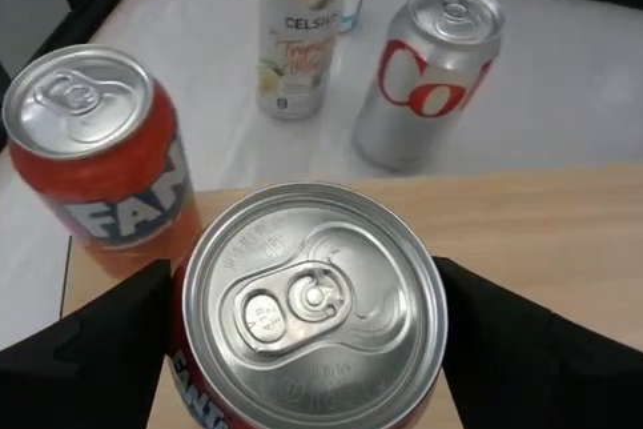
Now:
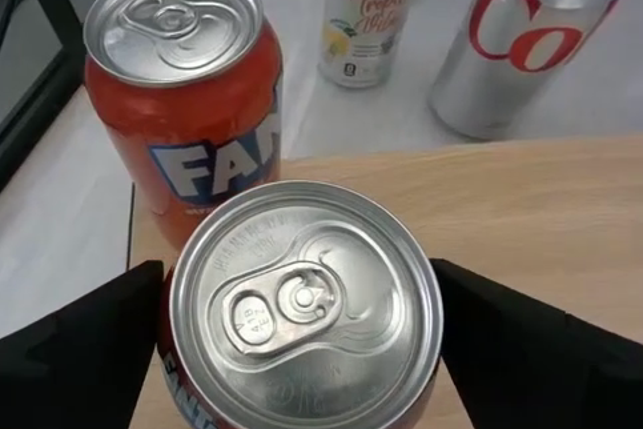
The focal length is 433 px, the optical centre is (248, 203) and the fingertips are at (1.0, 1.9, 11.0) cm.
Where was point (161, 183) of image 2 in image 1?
[78, 227]
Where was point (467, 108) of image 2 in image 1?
[383, 144]
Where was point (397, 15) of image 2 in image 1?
[320, 58]
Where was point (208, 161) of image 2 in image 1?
[111, 212]
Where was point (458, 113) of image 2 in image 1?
[377, 148]
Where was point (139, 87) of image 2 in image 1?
[49, 159]
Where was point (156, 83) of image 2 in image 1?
[63, 156]
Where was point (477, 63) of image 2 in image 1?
[387, 106]
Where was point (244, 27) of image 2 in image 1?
[138, 102]
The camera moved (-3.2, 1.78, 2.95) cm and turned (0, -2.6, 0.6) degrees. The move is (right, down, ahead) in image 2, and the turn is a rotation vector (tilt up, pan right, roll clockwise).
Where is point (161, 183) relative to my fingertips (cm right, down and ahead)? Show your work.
Same point in image 1: (78, 227)
Lens distortion: small
With the camera's turn undone = (78, 227) rotated by (0, 2.6, -0.6) degrees = (101, 228)
Parallax in x = 101 - 161 = -60 px
Pixels from centre = 101 - 248 = -147 px
Depth = (focal length × move right - pixels from centre × move ahead) / parallax = (433 × (-3.2) - (-147) × 2.95) / (-60) = (-1385.6 - (-433.65)) / (-60) = -951.95 / (-60) = 15.9 cm
Right of the camera = (x - centre x) × depth / focal length = (161 - 248) × 15.9 / 433 = -3.2 cm
Down from the camera = (y - centre y) × depth / focal length = (183 - 203) × 15.9 / 433 = -0.7 cm
Offset = (right, down, depth) - fingertips = (-3.2, -0.7, 15.9) - (1.0, 1.9, 11.0) = (-4.2, -2.6, 4.9) cm
If I closed now, would that point be between the fingertips? no
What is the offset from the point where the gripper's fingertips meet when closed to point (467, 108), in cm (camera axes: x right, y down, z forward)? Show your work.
Same point in image 1: (383, 144)
Lens distortion: small
With the camera's turn undone = (383, 144) rotated by (0, 2.6, -0.6) degrees = (404, 142)
Parallax in x = 404 - 467 = -63 px
Pixels from centre = 404 - 248 = 156 px
Depth = (focal length × move right - pixels from centre × move ahead) / parallax = (433 × (-3.2) - 156 × 2.95) / (-63) = (-1385.6 - 460.2) / (-63) = -1845.8 / (-63) = 29.3 cm
Right of the camera = (x - centre x) × depth / focal length = (467 - 248) × 29.3 / 433 = 14.8 cm
Down from the camera = (y - centre y) × depth / focal length = (108 - 203) × 29.3 / 433 = -6.4 cm
Offset = (right, down, depth) - fingertips = (14.8, -6.4, 29.3) - (1.0, 1.9, 11.0) = (13.8, -8.3, 18.3) cm
If I closed now, would that point be between the fingertips? no
